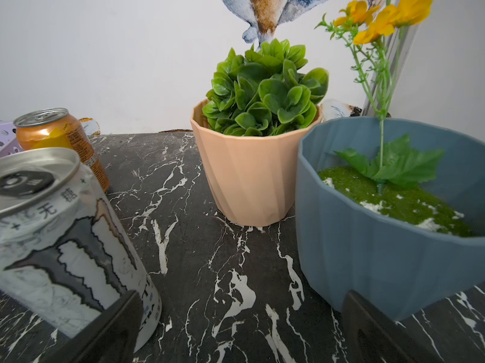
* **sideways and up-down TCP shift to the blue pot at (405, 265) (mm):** 81 to the right and 9 up
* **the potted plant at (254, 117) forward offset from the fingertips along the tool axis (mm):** 124
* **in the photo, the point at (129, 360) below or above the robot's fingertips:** below
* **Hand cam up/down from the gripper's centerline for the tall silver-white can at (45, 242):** up
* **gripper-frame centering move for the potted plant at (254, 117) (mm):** 9 to the right and 56 up
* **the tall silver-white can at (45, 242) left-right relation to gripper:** left
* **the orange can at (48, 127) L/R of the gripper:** left
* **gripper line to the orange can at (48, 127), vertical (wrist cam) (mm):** 37 up
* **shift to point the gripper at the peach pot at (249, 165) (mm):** 5 to the right and 21 up
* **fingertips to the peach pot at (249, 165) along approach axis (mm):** 106
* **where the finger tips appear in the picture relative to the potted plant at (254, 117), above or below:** below
